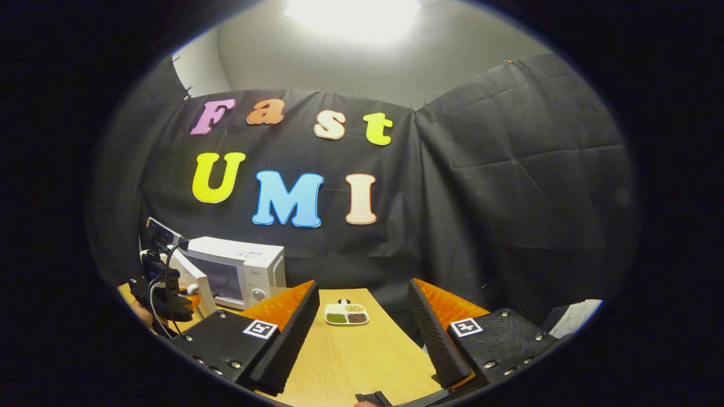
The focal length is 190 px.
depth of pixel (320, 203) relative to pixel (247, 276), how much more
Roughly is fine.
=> 48 cm
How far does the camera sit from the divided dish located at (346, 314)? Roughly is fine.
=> 52 cm
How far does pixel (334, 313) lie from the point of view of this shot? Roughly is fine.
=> 52 cm
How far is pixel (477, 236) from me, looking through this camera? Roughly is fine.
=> 67 cm
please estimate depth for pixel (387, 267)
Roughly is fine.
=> 93 cm
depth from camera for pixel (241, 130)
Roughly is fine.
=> 77 cm
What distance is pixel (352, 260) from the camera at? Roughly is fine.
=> 90 cm
